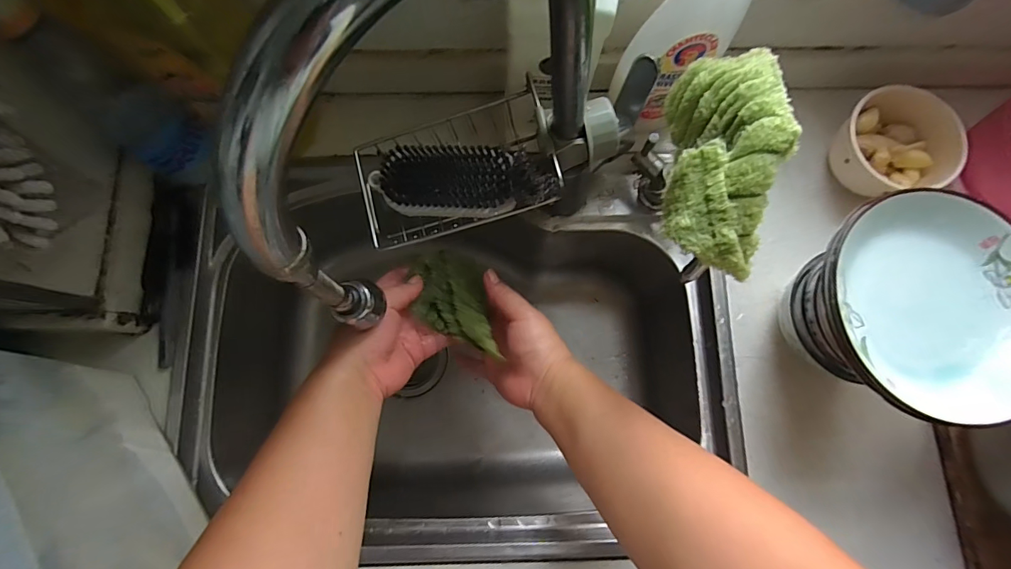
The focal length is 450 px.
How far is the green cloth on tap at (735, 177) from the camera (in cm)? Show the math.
Endpoints: (765, 47), (688, 253)
Physical size ≈ 12.8 cm
Apparent size = √((765 − 688)² + (253 − 47)²) = 220 px
Depth = focal length × physical size / apparent size = 450 × 12.8 / 220 = 26.2 cm
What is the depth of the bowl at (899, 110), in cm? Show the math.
Endpoints: (828, 147), (968, 147)
Physical size ≈ 14.7 cm
Apparent size = 968 − 828 = 140 px
Depth = focal length × physical size / apparent size = 450 × 14.7 / 140 = 47.2 cm
